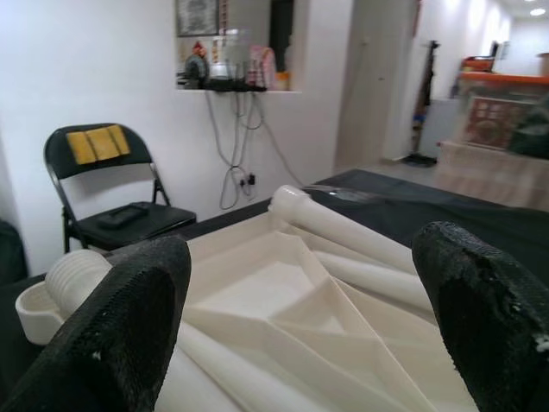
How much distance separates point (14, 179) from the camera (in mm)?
1000

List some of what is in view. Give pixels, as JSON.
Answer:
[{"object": "ribbed underside", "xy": [284, 300]}]

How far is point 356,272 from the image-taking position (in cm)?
38.2

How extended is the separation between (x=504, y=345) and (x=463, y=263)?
1.8cm

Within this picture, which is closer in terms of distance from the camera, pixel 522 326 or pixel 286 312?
pixel 522 326

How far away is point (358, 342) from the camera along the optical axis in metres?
0.30

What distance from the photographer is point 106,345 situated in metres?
0.06

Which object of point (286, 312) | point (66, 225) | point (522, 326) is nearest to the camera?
point (522, 326)

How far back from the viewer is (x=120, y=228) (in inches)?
38.51

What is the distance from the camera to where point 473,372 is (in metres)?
0.07

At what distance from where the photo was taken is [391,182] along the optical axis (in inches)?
36.07

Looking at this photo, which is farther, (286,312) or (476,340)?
(286,312)

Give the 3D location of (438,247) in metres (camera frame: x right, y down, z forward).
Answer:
(0.042, 0.011, 0.089)

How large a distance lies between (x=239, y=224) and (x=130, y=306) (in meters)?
0.42

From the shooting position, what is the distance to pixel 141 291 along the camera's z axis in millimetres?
72

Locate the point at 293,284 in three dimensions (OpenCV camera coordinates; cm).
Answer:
(2.2, 9.1, 40.8)

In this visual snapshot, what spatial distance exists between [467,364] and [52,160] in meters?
1.14
